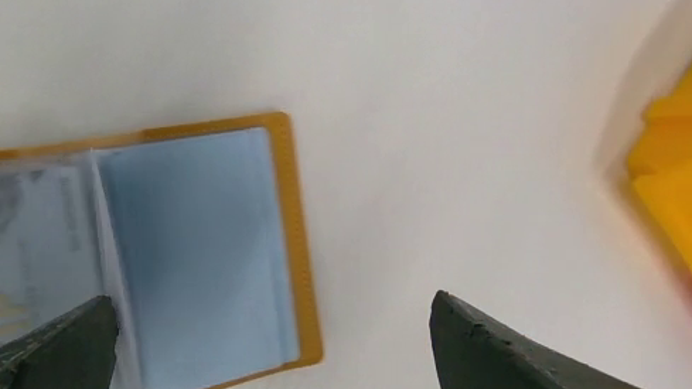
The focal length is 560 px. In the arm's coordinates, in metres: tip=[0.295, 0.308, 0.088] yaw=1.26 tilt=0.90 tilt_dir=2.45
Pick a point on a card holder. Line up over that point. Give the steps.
Card holder: pixel (190, 205)
Where the gripper would land: (204, 275)
Offset right in the picture ≈ -0.005 m
Offset up in the picture ≈ 0.026 m
Picture right, in the arm's axes = (cos(yaw), sin(yaw)) = (cos(1.26), sin(1.26)) = (0.306, 0.952)
Picture up, in the arm's axes = (-sin(yaw), cos(yaw)) = (-0.952, 0.306)
Move = offset right · picture right + offset up · picture up = -0.005 · (0.306, 0.952) + 0.026 · (-0.952, 0.306) = (-0.026, 0.003) m
Target = tip + move = (0.295, 0.308) + (-0.026, 0.003) = (0.269, 0.311) m
Length of the move = √((-0.026)² + 0.003²) = 0.026 m
Lined up before moving (within 0.02 m)? 0.026 ≥ 0.02, so no
